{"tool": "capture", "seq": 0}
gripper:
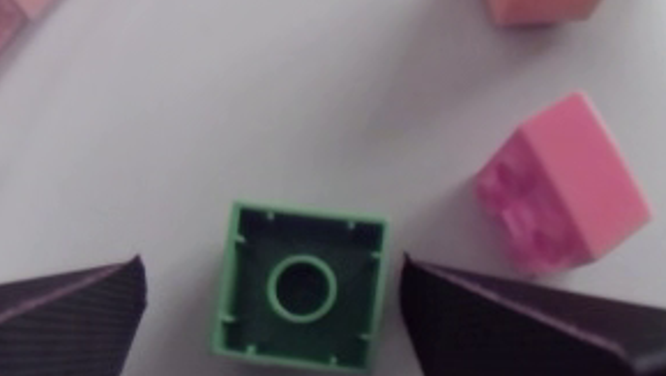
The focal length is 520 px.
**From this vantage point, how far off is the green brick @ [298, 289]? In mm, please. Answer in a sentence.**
The camera is 98 millimetres from the green brick @ [298, 289].

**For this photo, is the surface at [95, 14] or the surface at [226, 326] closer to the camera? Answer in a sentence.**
The surface at [226, 326] is closer to the camera.

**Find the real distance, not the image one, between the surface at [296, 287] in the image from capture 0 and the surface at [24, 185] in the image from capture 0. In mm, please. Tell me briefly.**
About 84 millimetres apart.

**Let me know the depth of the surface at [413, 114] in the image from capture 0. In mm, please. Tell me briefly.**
Looks like 133 millimetres.

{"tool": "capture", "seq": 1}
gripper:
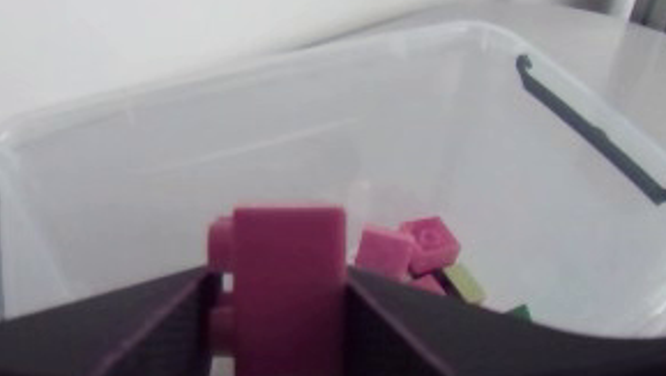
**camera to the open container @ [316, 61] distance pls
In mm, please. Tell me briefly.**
Roughly 243 millimetres from the viewpoint.

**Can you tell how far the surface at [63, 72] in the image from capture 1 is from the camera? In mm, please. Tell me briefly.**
Close to 434 millimetres.

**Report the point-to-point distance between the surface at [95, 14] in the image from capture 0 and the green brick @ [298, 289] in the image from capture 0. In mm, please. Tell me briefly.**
Somewhere around 105 millimetres.

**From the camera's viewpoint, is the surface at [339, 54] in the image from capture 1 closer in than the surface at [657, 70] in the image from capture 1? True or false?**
true

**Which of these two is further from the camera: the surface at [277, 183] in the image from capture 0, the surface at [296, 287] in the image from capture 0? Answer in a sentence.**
The surface at [277, 183] in the image from capture 0, it's more distant.

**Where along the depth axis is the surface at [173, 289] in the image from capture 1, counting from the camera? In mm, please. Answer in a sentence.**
It's about 83 millimetres away.

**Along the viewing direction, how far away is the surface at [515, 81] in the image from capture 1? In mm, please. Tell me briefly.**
Maybe 282 millimetres.

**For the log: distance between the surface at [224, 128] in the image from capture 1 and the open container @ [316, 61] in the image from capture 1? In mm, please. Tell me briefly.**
Roughly 54 millimetres.

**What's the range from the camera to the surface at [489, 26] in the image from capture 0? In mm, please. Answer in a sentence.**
That's 141 millimetres.

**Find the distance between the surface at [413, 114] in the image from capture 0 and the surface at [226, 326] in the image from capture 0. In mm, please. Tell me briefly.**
Somewhere around 72 millimetres.

